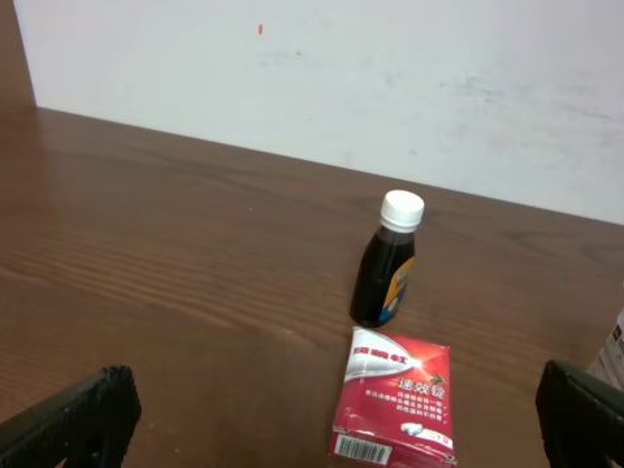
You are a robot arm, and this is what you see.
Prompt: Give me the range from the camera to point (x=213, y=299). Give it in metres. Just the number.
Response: 0.356

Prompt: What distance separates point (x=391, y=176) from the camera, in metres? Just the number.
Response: 0.598

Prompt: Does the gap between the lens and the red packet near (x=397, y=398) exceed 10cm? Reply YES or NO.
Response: YES.

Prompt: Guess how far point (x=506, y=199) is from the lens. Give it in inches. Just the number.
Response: 22.9

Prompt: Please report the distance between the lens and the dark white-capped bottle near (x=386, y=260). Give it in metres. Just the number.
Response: 0.318

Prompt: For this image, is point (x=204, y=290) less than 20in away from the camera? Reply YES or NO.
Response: YES.

